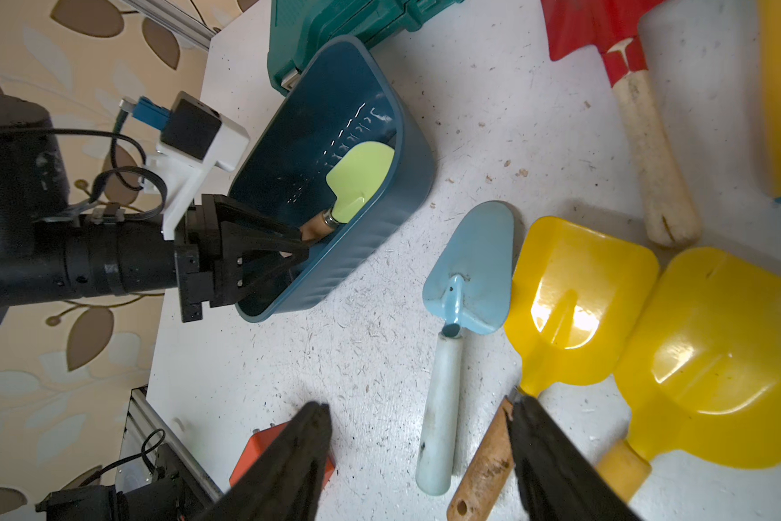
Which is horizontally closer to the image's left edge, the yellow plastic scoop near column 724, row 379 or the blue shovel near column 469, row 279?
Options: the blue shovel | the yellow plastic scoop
the blue shovel
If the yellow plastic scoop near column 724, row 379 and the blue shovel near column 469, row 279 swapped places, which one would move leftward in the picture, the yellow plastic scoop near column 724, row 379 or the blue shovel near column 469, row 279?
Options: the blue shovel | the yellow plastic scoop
the yellow plastic scoop
